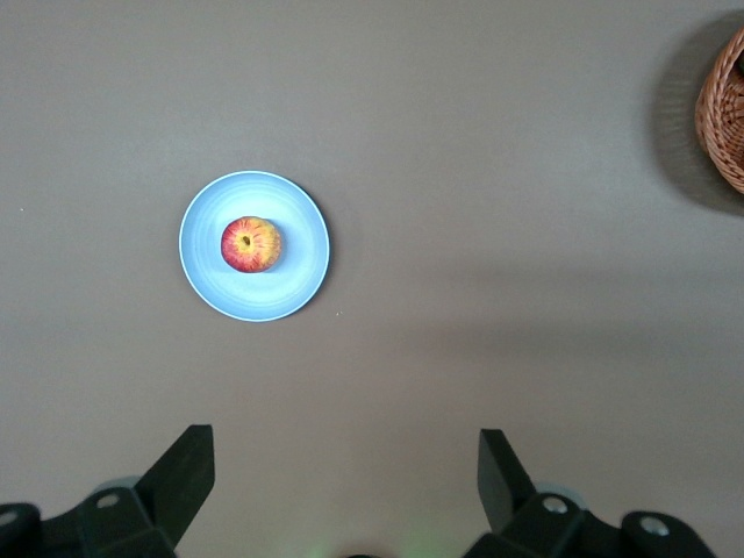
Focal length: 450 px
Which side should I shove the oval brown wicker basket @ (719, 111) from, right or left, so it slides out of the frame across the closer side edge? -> Left
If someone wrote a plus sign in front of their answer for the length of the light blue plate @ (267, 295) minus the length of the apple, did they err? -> No
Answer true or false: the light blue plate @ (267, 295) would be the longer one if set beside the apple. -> True
